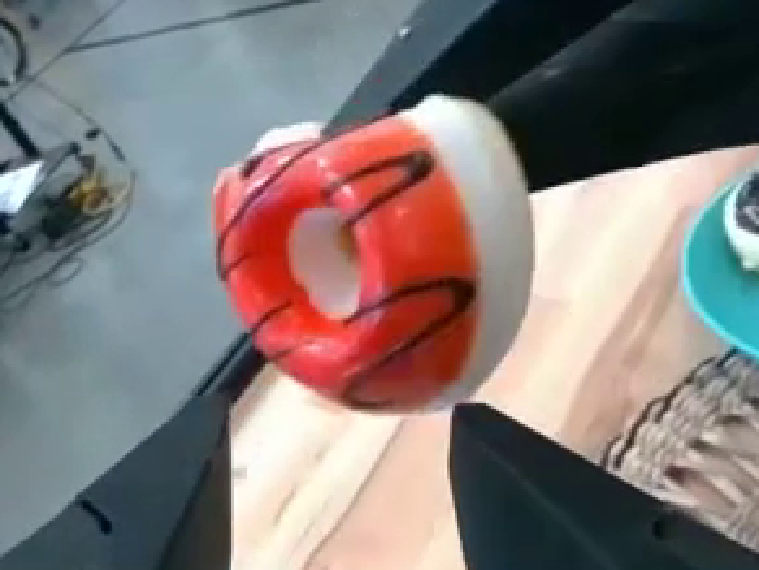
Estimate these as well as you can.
the tiny red-frosted donut @ x=375, y=261 width estimate:
4.0 centimetres
